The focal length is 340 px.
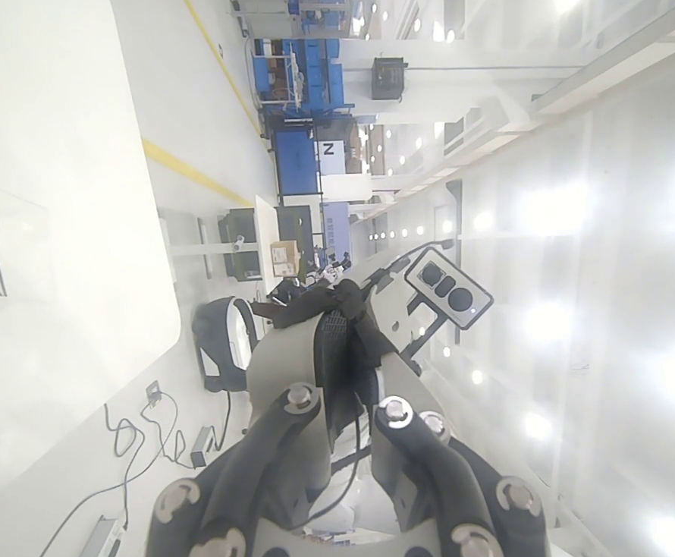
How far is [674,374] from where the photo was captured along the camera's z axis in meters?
3.136

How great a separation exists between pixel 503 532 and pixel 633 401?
4.860 m

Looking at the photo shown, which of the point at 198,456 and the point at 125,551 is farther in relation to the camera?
the point at 198,456

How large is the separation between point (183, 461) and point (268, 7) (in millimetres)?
5452

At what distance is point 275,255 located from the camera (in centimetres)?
238.2

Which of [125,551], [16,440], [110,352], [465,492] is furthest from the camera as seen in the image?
[125,551]

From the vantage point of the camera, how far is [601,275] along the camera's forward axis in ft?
13.139

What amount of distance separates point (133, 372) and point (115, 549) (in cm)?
134.6

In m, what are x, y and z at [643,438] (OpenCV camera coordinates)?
(3.314, 1.730, 3.261)

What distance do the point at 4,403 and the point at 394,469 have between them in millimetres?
404

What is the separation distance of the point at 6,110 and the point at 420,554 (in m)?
0.527

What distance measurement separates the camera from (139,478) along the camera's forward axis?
60.55 inches

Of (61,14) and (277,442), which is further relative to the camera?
(61,14)

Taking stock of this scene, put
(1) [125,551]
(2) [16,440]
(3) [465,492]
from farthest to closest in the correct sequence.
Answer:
(1) [125,551]
(2) [16,440]
(3) [465,492]

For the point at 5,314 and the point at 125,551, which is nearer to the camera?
the point at 5,314

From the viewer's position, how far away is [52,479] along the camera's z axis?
3.618 ft

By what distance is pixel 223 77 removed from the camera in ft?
13.500

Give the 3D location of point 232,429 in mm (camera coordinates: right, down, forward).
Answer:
(-894, 1310, 2802)

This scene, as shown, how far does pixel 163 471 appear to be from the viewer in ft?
5.723

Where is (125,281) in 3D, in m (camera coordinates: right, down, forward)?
(-0.323, 0.010, 0.545)

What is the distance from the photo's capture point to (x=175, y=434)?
1.926 m

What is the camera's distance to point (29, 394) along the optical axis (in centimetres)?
34.6

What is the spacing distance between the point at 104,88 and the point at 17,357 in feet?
1.407
